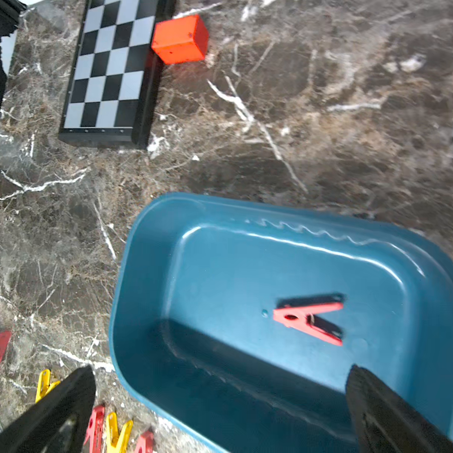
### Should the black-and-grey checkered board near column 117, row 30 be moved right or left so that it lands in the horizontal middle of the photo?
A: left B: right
B

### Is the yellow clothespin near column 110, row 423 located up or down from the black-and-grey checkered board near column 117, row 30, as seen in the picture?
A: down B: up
A

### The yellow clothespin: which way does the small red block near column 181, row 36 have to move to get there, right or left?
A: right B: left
B

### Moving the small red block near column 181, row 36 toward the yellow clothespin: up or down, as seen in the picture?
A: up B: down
B

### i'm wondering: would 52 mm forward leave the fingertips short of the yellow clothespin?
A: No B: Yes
B

